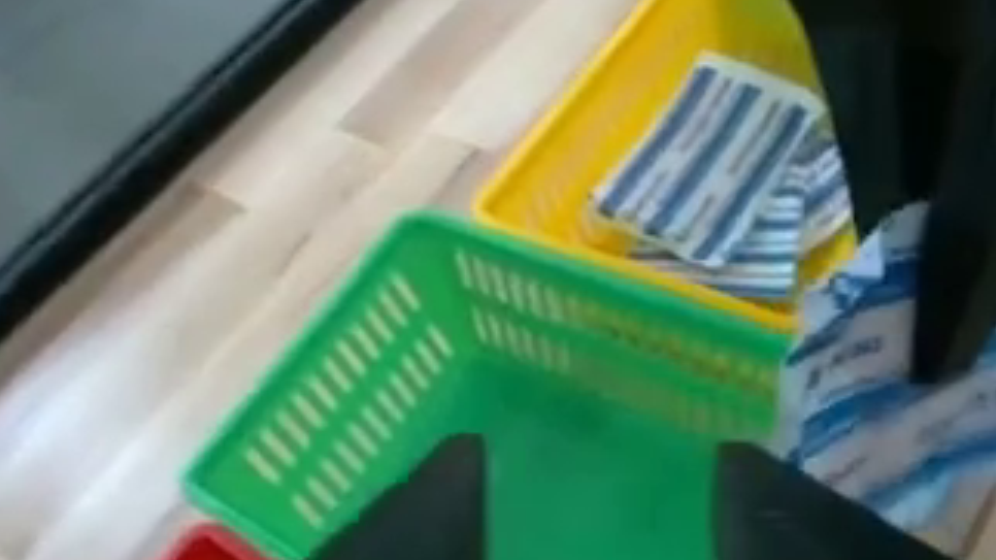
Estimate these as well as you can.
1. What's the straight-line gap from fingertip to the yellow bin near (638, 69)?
about 26.7 cm
